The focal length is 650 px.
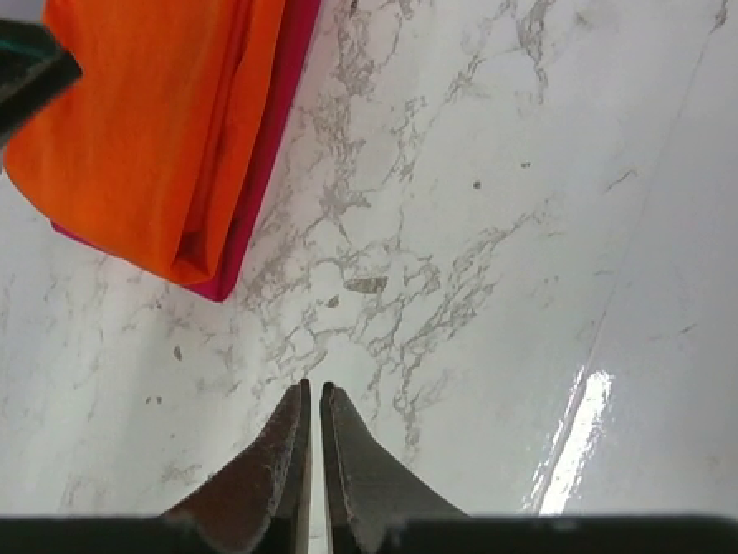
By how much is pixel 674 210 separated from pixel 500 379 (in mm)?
91

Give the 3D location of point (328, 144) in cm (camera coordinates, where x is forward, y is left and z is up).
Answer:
(35.1, 2.2, 7.1)

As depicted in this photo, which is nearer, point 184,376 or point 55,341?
point 184,376

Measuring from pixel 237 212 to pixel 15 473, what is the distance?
317 mm

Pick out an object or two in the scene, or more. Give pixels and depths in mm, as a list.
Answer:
- orange shirt (162, 96): 359 mm

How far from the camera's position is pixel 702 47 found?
0.25 m

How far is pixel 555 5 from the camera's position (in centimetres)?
28.6

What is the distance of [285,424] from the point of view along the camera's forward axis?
0.12 metres

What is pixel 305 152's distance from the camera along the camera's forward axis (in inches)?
14.24

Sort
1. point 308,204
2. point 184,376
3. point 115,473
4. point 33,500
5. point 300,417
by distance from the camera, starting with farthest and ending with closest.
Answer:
point 33,500, point 115,473, point 184,376, point 308,204, point 300,417

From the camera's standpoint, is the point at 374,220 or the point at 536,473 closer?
the point at 536,473

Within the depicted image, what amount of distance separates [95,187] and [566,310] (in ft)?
0.95

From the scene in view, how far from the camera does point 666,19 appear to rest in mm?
257

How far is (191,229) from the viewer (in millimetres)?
352

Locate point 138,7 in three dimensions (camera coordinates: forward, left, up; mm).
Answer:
(392, 141, 164)

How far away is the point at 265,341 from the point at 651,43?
0.746ft

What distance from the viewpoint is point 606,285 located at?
25.1cm

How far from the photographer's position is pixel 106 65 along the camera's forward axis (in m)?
0.42
